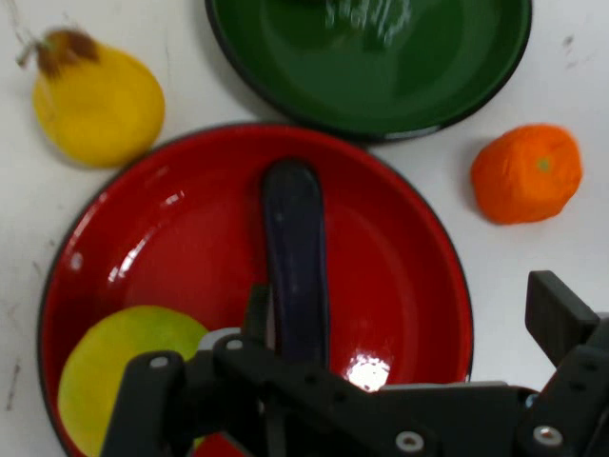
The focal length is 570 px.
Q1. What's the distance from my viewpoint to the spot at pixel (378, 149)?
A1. About 38.8 cm.

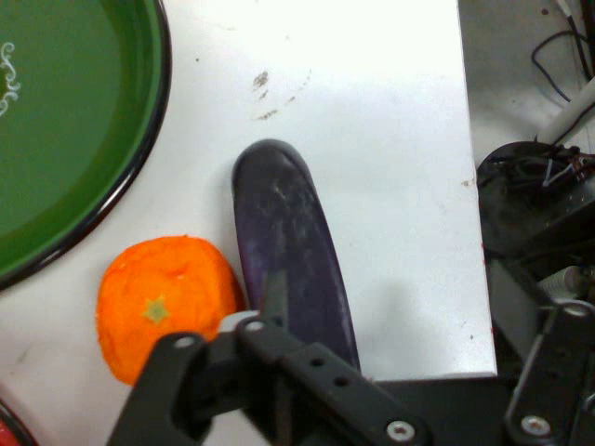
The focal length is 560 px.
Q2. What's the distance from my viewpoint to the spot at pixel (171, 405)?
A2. About 10.9 cm.

